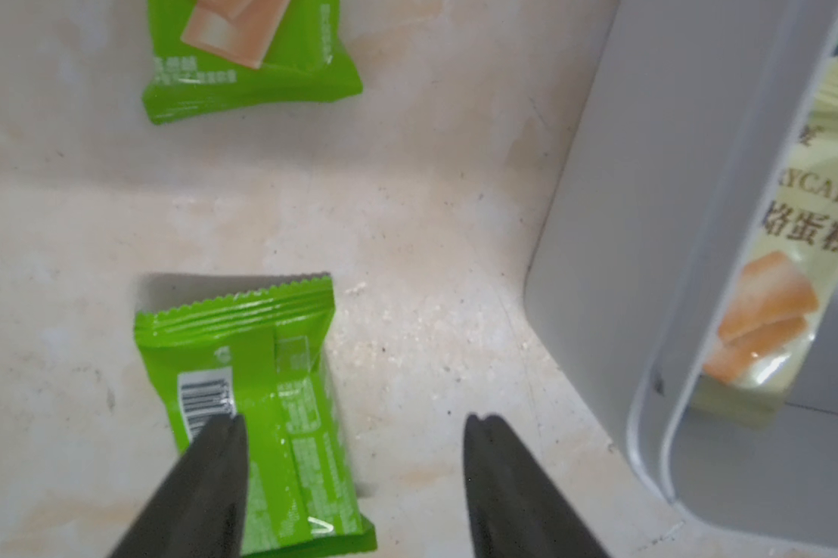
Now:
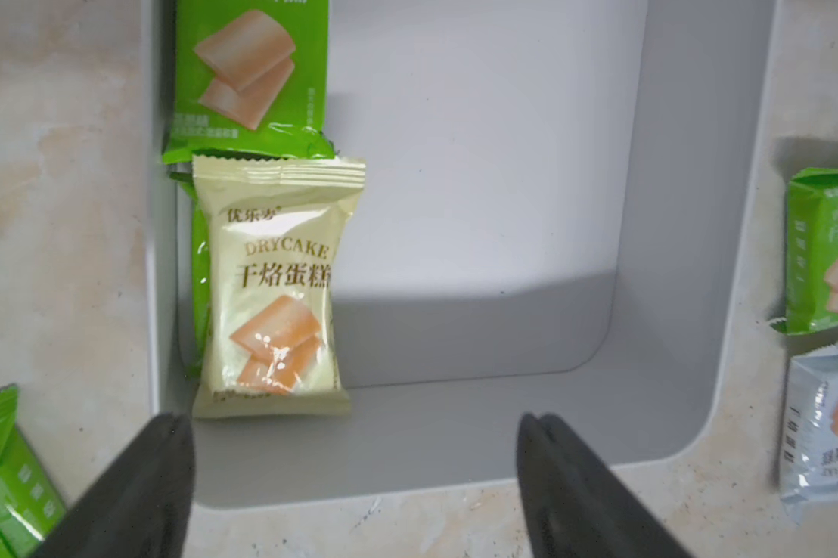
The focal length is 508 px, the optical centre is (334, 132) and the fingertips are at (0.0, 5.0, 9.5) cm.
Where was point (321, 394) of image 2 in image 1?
[764, 395]
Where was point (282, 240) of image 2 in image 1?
[803, 176]
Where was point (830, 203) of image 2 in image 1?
out of view
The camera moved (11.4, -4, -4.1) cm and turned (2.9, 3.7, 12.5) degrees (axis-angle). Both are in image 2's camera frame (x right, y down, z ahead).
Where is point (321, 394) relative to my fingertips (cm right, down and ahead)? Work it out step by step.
Match in image 1: (764, 395)
Lens distortion: small
Without the rotation = (764, 395) rotated by (-2.9, -3.7, -12.5) degrees = (766, 319)
Shift in x = 766 - 321 = 445 px
Pixels from centre = 766 - 334 = 432 px
Depth = (focal length * move right - pixels from centre * move ahead) / shift = (508 * 11.4 - 432 * (-4.1)) / 445 = (5791.2 - (-1771.2)) / 445 = 7562.4 / 445 = 17.0 cm
Right of the camera ~ -0.4 cm
Down from the camera ~ 8.2 cm
From the fingertips = (right, down, depth) - fingertips = (-0.4, 8.2, 17.0) - (0.0, 5.0, 9.5) = (-0.4, 3.2, 7.5) cm
Between the fingers? no
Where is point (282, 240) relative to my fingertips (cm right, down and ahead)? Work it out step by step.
Match in image 1: (803, 176)
Lens distortion: small
Without the rotation = (803, 176) rotated by (-2.9, -3.7, -12.5) degrees = (747, 105)
Shift in x = 747 - 282 = 465 px
Pixels from centre = 747 - 334 = 413 px
Depth = (focal length * move right - pixels from centre * move ahead) / shift = (508 * 11.4 - 413 * (-4.1)) / 465 = (5791.2 - (-1693.3)) / 465 = 7484.5 / 465 = 16.1 cm
Right of the camera ~ -1.7 cm
Down from the camera ~ 3.2 cm
From the fingertips = (right, down, depth) - fingertips = (-1.7, 3.2, 16.1) - (0.0, 5.0, 9.5) = (-1.7, -1.8, 6.6) cm
Between the fingers? no
